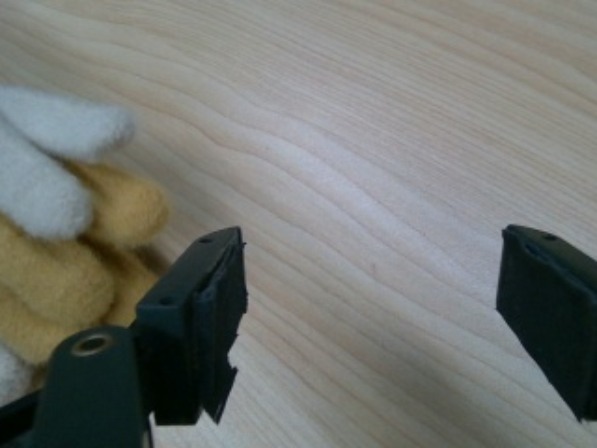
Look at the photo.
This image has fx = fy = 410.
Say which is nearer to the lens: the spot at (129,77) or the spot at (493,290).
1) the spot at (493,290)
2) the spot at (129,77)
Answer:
1
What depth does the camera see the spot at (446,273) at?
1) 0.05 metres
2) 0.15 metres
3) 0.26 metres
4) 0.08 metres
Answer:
2
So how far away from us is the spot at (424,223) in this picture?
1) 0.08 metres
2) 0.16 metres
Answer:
2
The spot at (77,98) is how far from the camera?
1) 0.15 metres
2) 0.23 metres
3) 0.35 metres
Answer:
2
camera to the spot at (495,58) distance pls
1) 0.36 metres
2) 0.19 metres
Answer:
2
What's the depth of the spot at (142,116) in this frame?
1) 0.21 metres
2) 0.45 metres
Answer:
1
